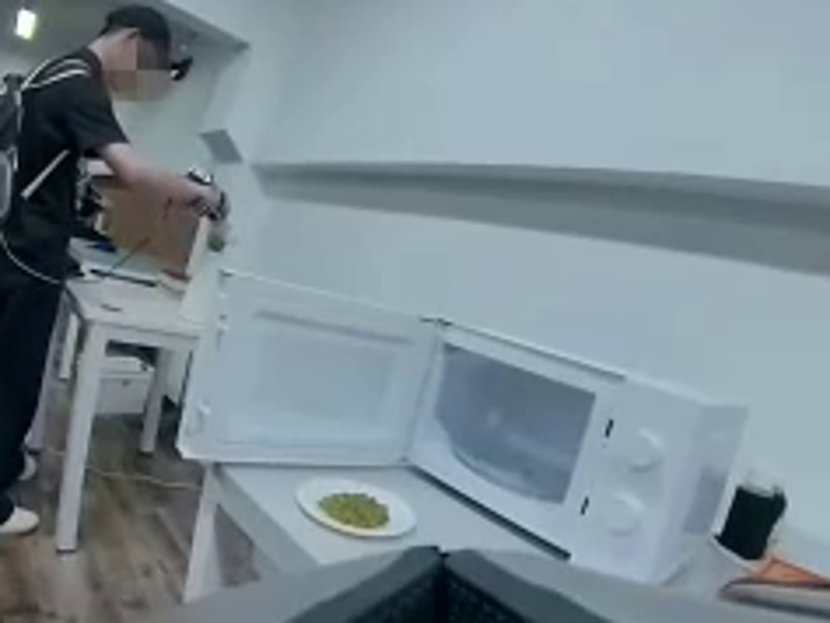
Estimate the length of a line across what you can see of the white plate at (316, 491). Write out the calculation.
Real span ~ 15.0 cm
Opposite edges: (297, 494), (413, 523)
Span in the image = sqrt((413 - 297)**2 + (523 - 494)**2) = 120 px
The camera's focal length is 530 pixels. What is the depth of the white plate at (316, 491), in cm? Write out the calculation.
Depth = focal length * real span / span in the image = 530 * 15.0 / 120 = 66.2 cm
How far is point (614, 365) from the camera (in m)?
1.416
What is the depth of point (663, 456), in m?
0.553
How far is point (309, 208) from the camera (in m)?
2.554
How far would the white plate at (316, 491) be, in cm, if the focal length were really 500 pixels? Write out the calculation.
Depth = focal length * real span / span in the image = 500 * 15.0 / 120 = 62.5 cm
